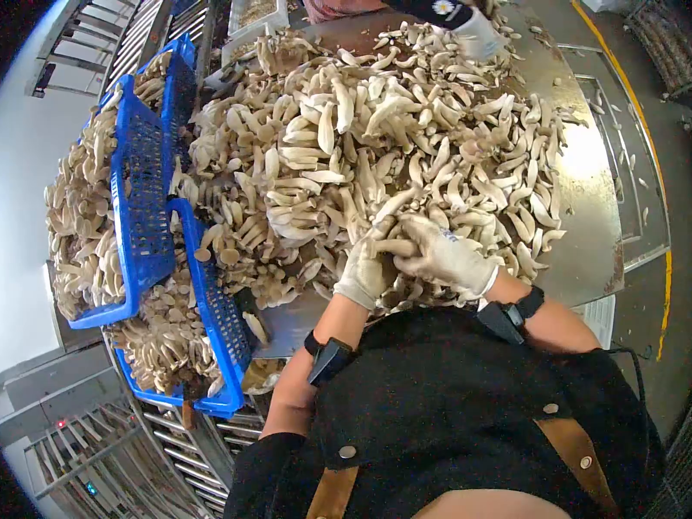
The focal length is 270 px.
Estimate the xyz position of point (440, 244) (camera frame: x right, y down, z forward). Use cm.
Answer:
(12.0, -1.9, 32.3)

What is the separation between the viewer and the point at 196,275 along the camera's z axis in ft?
1.514

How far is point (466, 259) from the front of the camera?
31.7 centimetres

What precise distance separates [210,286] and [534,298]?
1.924 feet

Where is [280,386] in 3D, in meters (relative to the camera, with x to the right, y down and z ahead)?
(-0.090, 0.170, 0.322)

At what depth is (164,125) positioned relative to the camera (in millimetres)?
497

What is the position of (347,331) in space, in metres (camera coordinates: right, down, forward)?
(0.001, 0.101, 0.364)

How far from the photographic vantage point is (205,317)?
1.514 feet

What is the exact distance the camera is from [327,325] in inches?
14.62

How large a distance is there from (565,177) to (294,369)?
0.655 meters

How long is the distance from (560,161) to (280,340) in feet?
2.638

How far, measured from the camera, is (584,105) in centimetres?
38.4

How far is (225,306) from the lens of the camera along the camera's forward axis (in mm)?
574

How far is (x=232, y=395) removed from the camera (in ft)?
1.539

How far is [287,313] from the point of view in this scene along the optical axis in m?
0.648
